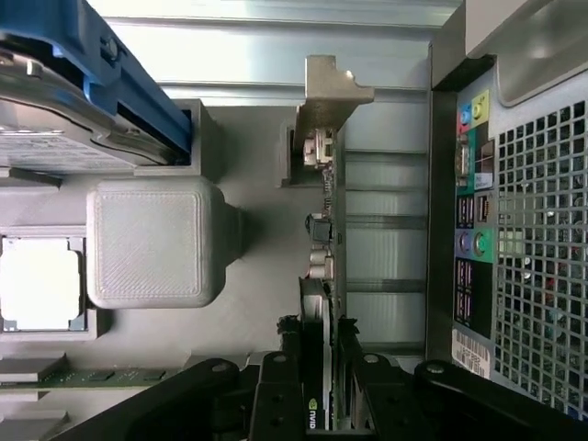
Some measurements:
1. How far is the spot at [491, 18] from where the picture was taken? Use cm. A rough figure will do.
14 centimetres
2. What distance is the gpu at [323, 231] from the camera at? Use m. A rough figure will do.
0.15 metres
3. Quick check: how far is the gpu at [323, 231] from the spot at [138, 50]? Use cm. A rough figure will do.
17 centimetres
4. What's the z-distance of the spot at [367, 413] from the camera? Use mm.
82 millimetres
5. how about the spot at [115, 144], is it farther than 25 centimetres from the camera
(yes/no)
no
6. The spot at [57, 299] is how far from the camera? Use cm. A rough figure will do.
20 centimetres
